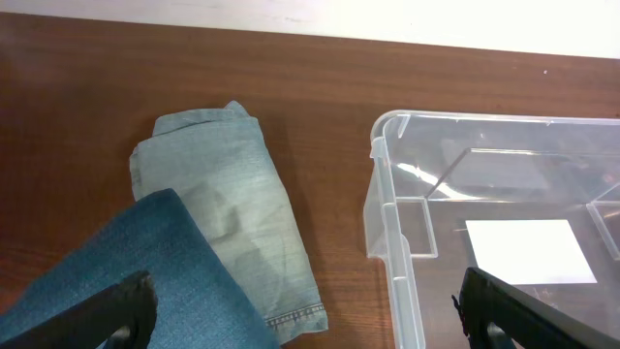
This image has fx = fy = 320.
Lateral shift needed to align the end effector with the denim at (151, 240)?
(1) right by 11.9 cm
(2) left by 11.9 cm
2
how much further forward from the fingertips to the denim at (151, 240)
(1) 8.1 cm
(2) 5.5 cm
(3) 11.9 cm
3
